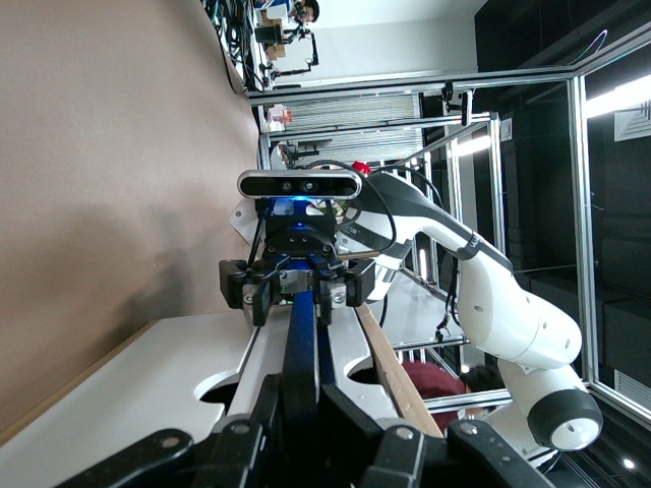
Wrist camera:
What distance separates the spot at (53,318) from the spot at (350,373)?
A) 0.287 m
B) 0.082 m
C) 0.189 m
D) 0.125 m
C)
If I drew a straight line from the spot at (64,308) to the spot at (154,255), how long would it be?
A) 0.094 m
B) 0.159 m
B)
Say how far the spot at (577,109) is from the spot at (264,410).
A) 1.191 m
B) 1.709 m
B)
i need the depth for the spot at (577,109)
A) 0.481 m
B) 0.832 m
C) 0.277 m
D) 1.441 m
D)
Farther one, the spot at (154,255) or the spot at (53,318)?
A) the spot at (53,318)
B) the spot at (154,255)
B)
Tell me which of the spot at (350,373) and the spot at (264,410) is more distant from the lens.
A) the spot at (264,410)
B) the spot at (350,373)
B)
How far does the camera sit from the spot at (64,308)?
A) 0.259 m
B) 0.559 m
A)
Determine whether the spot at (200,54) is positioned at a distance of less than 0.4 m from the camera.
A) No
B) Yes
A)
